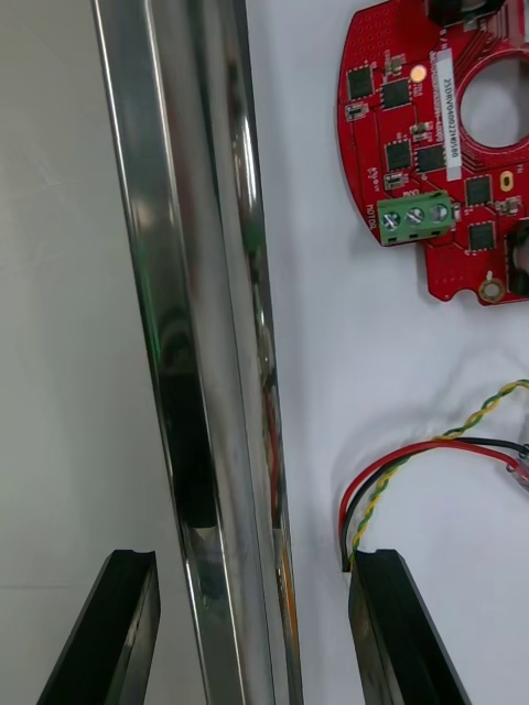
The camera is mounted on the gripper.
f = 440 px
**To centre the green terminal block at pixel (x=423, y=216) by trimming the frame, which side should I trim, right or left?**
left

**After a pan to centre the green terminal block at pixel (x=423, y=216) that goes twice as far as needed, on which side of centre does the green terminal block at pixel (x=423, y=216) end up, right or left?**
left

